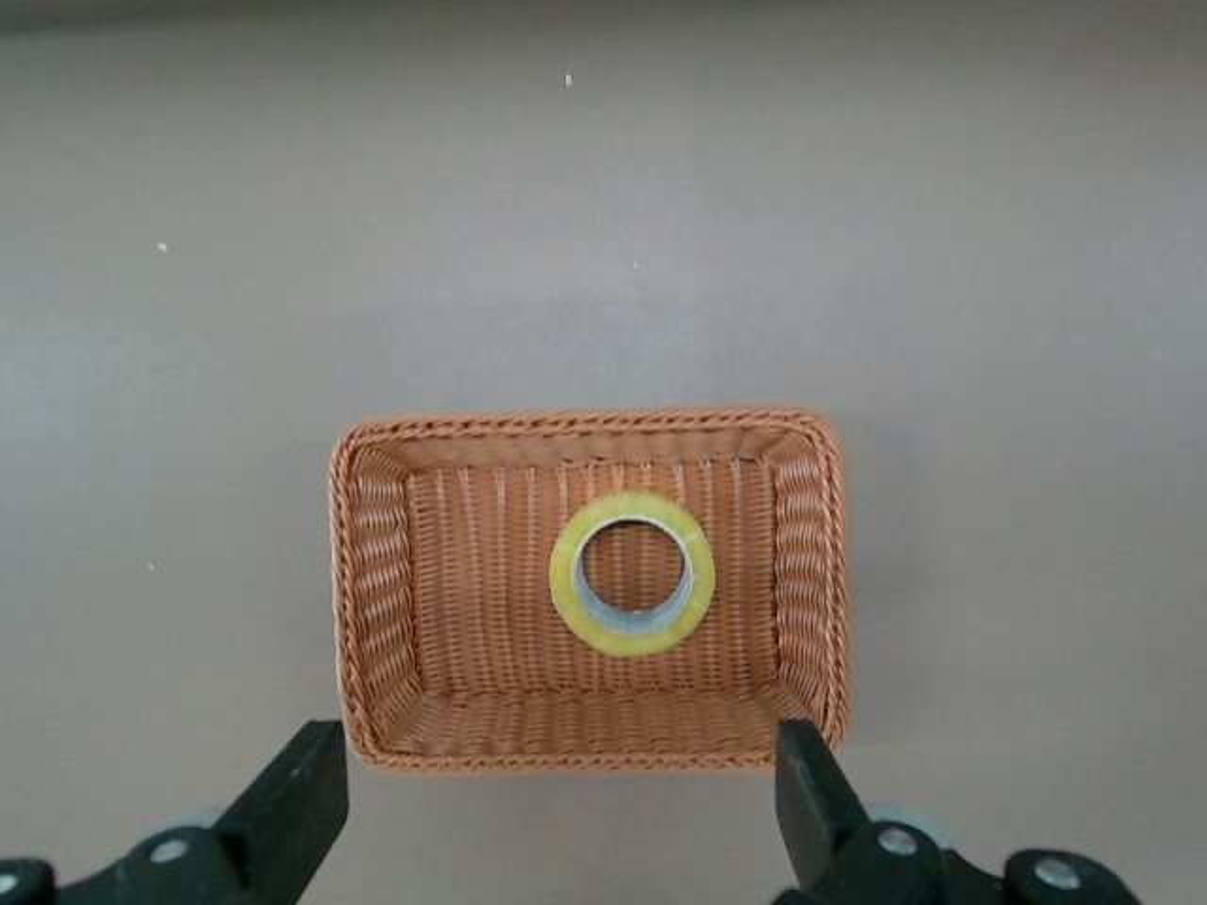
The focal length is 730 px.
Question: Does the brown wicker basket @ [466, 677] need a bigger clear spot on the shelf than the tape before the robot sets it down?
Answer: Yes

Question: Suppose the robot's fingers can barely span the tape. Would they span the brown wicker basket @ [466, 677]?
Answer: No

